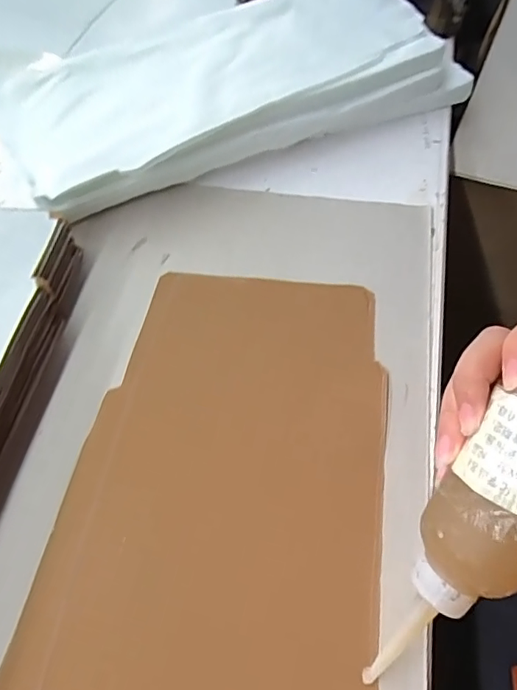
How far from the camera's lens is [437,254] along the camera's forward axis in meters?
0.425

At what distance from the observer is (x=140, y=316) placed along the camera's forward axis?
1.363 ft

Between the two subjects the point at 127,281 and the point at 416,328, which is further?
the point at 127,281

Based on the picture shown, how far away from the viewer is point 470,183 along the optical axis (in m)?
0.525

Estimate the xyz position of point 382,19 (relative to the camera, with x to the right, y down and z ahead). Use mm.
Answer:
(127, -332, 531)

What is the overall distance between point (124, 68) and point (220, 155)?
0.128m

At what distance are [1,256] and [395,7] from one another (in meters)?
0.454

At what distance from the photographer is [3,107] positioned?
1.578ft

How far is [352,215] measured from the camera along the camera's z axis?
461 mm

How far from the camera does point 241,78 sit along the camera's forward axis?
0.507m

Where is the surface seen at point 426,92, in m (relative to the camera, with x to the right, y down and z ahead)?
(0.169, -0.254, 0.521)

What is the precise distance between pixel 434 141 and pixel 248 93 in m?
0.188

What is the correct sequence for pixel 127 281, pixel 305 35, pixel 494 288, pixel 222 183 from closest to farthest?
pixel 127 281
pixel 222 183
pixel 305 35
pixel 494 288

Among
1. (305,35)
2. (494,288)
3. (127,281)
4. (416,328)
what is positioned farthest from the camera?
(494,288)

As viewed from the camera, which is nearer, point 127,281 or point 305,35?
point 127,281

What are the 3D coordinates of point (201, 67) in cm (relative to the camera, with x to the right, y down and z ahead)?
(-5.4, -26.5, 49.8)

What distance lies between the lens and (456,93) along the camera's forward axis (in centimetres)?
53.6

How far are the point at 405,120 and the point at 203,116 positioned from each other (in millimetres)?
206

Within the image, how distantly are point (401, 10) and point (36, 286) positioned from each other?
1.487 feet

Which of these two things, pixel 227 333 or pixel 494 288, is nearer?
pixel 227 333

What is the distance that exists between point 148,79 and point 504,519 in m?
0.474

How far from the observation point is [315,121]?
0.500 metres

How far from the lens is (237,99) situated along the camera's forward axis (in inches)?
19.87
